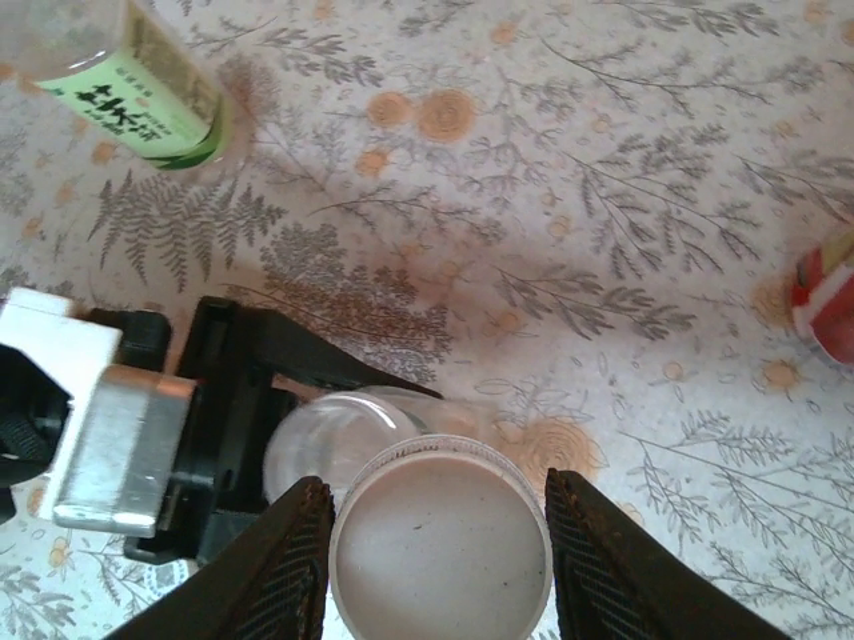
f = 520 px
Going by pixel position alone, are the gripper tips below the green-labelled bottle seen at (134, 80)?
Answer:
Yes.
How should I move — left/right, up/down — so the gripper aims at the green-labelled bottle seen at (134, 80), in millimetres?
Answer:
Left 152 millimeters; up 65 millimeters.
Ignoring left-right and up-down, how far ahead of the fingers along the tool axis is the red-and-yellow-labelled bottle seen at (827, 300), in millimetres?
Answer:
Approx. 133 millimeters.
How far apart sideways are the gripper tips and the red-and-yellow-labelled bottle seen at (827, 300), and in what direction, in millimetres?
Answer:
Right 170 millimeters.
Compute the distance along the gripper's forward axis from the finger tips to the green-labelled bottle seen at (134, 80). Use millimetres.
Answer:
Approx. 217 millimeters.
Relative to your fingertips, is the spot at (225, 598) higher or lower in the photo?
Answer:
Lower.
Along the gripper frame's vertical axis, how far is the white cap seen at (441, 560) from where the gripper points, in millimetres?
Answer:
Down 4 millimeters.
